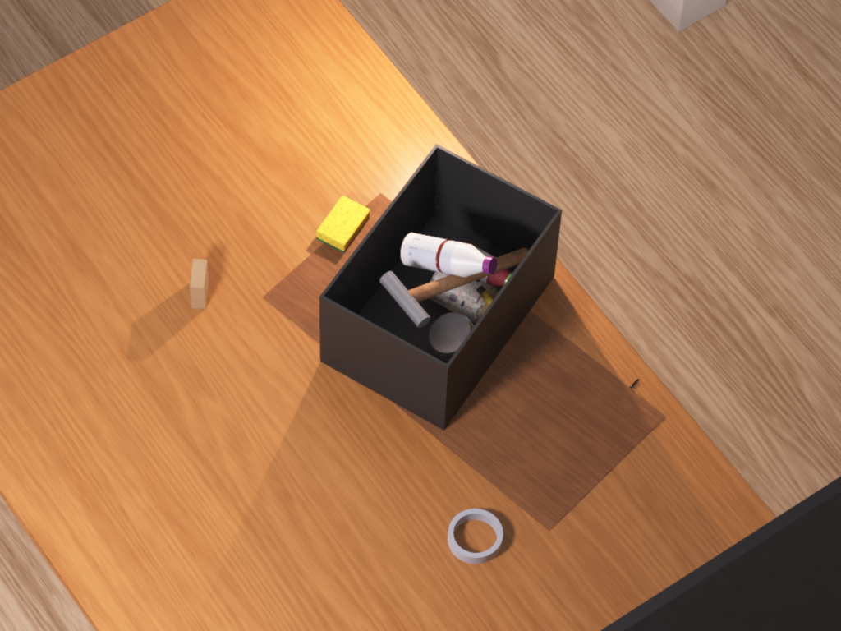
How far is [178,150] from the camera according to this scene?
5.440m

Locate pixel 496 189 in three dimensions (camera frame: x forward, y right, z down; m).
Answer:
(5.184, 0.135, -0.223)

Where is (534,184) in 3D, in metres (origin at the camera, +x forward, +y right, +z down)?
(6.323, 0.246, -0.283)

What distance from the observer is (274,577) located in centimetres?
499.0

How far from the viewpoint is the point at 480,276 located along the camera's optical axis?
514.3 cm

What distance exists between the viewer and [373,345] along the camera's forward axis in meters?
5.046

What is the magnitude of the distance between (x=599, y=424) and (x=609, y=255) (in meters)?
1.128

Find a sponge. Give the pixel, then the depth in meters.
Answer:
(342, 224), 5.327 meters

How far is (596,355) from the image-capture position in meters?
5.231

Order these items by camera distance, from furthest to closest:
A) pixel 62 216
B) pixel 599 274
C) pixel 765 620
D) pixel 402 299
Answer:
pixel 599 274
pixel 62 216
pixel 402 299
pixel 765 620

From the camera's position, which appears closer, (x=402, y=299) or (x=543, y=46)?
(x=402, y=299)

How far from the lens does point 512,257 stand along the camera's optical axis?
519.4cm

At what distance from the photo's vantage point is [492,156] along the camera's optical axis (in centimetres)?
635.9

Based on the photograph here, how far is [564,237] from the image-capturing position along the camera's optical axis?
6.254 metres

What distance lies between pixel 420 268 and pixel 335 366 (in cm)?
26.2

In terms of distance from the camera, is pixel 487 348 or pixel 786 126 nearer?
pixel 487 348

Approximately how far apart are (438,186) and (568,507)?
2.119ft

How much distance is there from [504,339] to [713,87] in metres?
1.458
